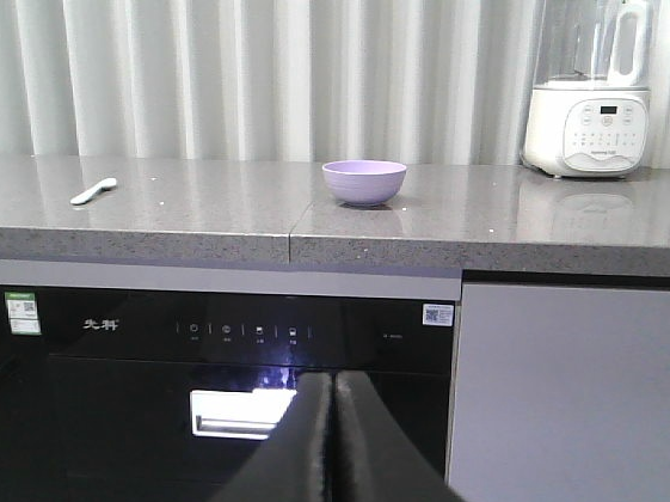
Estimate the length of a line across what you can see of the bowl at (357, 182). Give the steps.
True span ≈ 11.7 cm
Opposite edges: (325, 182), (401, 182)
Span in pixels = 401 - 325 = 76 px
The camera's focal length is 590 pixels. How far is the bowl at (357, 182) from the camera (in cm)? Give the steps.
Distance = focal length × true span / span in pixels = 590 × 11.7 / 76 = 90.8 cm
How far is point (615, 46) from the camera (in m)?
1.10
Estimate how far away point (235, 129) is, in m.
1.40
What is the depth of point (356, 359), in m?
0.83
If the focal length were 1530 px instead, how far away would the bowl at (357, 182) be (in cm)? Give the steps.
Distance = focal length × true span / span in pixels = 1530 × 11.7 / 76 = 235.5 cm
